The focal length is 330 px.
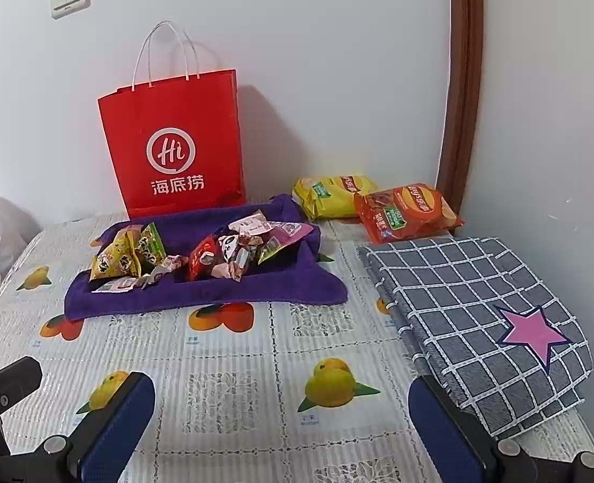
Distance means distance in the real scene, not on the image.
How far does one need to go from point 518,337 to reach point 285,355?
0.293 m

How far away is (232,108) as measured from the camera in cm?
49.8

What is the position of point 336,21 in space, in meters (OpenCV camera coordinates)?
(0.082, -0.439, 0.542)

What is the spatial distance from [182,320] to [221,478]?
214mm

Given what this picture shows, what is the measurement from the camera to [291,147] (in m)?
0.676

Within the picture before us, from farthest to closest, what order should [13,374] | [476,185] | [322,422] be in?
1. [476,185]
2. [322,422]
3. [13,374]

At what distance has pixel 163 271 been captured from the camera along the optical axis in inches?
16.30

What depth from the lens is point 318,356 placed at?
353 mm

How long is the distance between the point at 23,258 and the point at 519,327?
899mm

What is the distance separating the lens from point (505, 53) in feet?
1.562

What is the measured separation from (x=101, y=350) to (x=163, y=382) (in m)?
0.109

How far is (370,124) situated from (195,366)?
1.923 ft

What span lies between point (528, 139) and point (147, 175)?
69.9 cm

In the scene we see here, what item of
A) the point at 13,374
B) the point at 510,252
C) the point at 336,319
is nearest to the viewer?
the point at 13,374

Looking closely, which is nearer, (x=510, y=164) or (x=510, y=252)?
(x=510, y=252)

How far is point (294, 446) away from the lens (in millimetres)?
258

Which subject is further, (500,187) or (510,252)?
(500,187)

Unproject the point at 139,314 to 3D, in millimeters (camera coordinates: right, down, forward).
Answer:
(-213, 94, 400)

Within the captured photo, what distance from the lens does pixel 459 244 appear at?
1.645 ft

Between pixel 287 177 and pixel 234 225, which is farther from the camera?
pixel 287 177

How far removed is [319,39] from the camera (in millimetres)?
561

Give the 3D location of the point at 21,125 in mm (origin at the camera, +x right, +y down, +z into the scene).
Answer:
(-609, -294, 513)

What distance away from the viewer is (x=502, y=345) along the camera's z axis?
1.047ft
